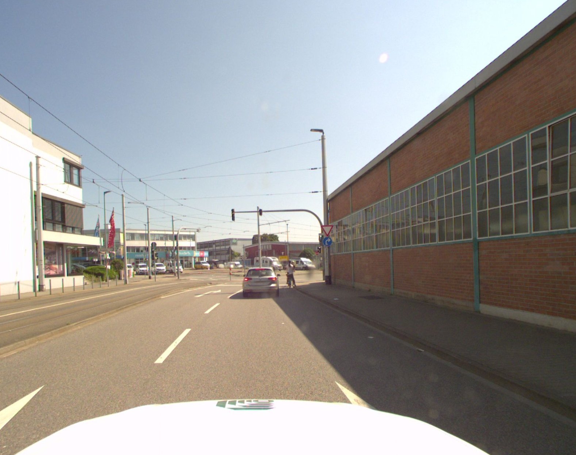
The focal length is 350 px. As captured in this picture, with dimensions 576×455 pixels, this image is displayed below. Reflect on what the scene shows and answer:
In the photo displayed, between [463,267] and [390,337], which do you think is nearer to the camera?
[390,337]

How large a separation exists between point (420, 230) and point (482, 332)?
5405 mm

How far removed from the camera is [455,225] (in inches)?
405

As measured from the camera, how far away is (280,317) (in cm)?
1033

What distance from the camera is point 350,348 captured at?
21.1 ft

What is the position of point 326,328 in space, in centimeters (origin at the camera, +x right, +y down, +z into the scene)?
(88, 240, 845)

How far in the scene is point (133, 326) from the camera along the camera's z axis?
8738mm

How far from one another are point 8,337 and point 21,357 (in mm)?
1778

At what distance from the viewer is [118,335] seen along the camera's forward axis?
7354 millimetres

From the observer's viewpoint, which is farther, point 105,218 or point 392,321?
point 105,218

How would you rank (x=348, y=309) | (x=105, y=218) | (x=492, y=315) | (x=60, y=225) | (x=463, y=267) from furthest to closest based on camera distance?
(x=105, y=218) → (x=60, y=225) → (x=348, y=309) → (x=463, y=267) → (x=492, y=315)

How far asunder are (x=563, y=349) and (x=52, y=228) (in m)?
30.2

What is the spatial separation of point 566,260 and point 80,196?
32.9m

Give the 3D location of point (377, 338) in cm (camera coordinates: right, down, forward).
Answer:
(175, 224, 727)

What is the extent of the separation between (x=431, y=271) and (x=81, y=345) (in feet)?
32.3

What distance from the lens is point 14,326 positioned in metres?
8.02

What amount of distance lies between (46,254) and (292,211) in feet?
67.3

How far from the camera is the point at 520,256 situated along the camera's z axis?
799cm

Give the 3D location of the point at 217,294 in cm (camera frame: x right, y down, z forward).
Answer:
(-392, 360, 1865)

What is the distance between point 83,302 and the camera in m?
14.0

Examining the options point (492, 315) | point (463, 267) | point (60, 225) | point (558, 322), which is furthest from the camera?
point (60, 225)

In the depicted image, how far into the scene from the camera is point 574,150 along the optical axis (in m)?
6.88

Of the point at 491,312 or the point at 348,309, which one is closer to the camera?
the point at 491,312
